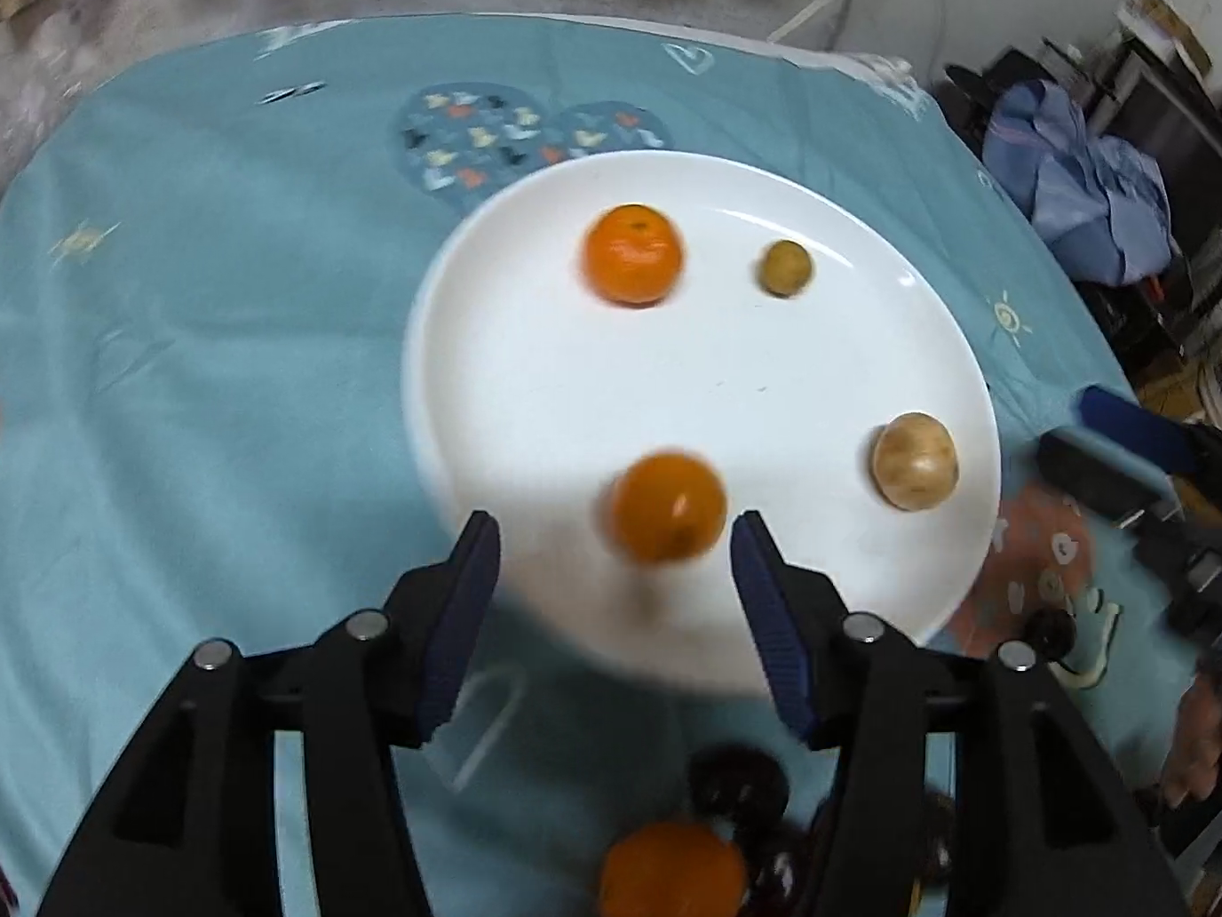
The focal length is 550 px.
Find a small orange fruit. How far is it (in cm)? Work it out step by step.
Location: (669, 501)
Endpoints: (610, 515), (725, 497)
Size in pixels = √((725 - 610)² + (515 - 497)²) = 116 px
Actual size ≈ 3.7 cm
Depth = focal length · actual size / size in pixels = 550 · 3.7 / 116 = 17.5 cm
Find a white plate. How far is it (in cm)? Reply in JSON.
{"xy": [535, 389], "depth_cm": 21.2}
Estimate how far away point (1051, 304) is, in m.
0.316
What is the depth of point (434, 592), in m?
0.086
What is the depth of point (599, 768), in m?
0.146
